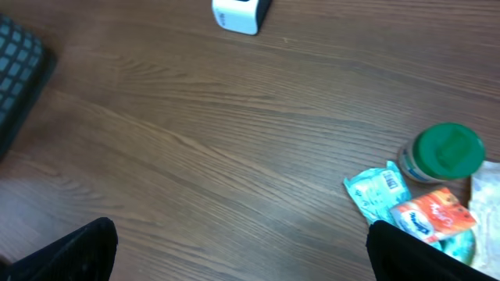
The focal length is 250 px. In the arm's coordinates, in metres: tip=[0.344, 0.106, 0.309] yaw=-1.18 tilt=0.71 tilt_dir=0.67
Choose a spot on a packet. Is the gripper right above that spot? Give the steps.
Packet: at (431, 217)
Where the gripper would land: (295, 210)
Error right in the picture: about 0.164 m
Error up in the picture: about -0.005 m
Picture right, in the arm's axes = (cos(yaw), sin(yaw)) = (cos(-1.18), sin(-1.18)) = (0.381, -0.925)
Picture up, in the arm's axes = (-sin(yaw), cos(yaw)) = (0.925, 0.381)
Move = error right * picture right + error up * picture up = 0.164 * (0.381, -0.925) + (-0.005) * (0.925, 0.381) = (0.058, -0.154) m
New position = tip + move = (0.344, 0.106) + (0.058, -0.154) = (0.402, -0.048) m
Length of the move = sqrt(0.058^2 + (-0.154)^2) = 0.165 m
Lined up (within 0.02 m)? 0.165 >= 0.02, so no
